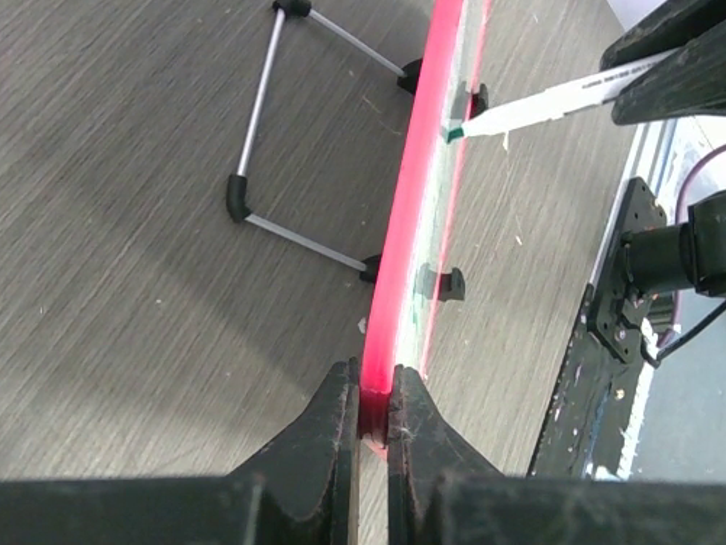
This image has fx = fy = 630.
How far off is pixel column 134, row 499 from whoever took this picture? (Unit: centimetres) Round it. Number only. 3
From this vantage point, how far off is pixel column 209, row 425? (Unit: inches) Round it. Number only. 13
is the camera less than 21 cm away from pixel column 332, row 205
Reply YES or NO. NO
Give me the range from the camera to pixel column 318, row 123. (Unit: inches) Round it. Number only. 16
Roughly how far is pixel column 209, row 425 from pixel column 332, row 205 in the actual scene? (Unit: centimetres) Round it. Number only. 16
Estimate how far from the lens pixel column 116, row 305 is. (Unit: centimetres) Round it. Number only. 30
